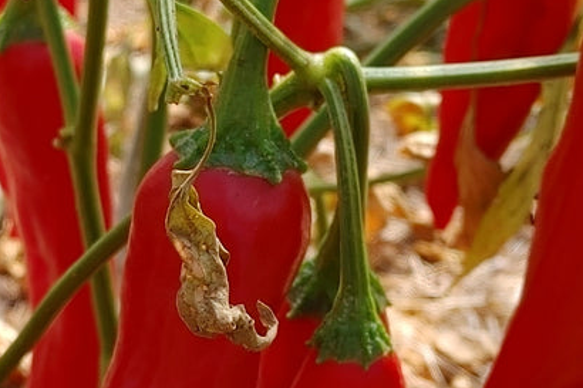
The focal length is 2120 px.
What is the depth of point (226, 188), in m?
0.369
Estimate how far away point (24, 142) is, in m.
0.517
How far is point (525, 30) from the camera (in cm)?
52.4
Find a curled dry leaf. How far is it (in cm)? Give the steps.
Pixel: (209, 276)
Endpoints: (172, 175), (245, 350)
Apparent size = sqrt((245 - 172)^2 + (350 - 175)^2) = 190 px
Physical size: about 3.0 cm
Depth = focal length * physical size / apparent size = 2120 * 3.0 / 190 = 33.5 cm
